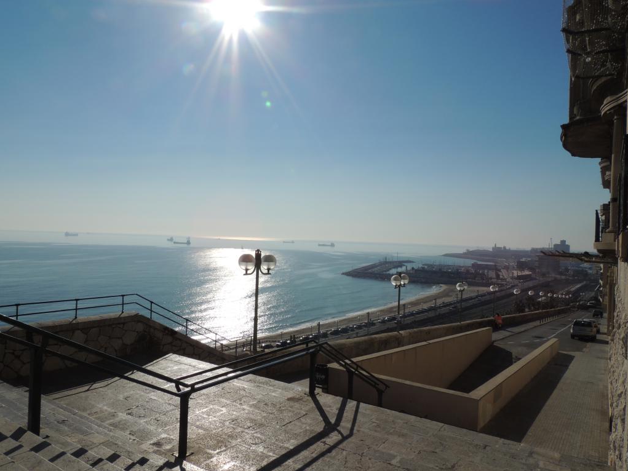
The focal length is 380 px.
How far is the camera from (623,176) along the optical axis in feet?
12.2

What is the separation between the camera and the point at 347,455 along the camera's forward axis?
377 centimetres

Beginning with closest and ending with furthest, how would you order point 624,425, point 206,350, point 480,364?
point 624,425, point 206,350, point 480,364

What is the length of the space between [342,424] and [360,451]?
66cm

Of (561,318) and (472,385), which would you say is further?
(561,318)

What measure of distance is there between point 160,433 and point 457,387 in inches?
346

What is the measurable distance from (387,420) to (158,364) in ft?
16.2

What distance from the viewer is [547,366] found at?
11.7 m

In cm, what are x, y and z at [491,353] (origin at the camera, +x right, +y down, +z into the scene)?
(644, 429, 1392)

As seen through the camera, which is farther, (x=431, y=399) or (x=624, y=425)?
(x=431, y=399)

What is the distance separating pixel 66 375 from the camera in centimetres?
684

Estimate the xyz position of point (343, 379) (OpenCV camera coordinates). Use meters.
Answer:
(0.52, 2.50, 6.69)

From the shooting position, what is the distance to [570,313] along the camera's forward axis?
45.7 meters

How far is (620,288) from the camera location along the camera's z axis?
506 cm

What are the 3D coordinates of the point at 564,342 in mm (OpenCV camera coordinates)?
(12150, 5163, 18598)

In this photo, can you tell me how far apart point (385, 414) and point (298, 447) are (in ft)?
4.59

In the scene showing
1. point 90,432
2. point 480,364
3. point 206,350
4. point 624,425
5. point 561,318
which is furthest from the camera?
point 561,318

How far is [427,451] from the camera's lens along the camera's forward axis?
12.8 feet

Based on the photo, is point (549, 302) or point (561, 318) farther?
point (549, 302)

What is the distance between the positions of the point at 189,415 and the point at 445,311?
251 ft

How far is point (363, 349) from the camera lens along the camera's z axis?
1048cm

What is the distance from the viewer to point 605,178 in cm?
1095

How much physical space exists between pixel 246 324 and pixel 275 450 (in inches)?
2634
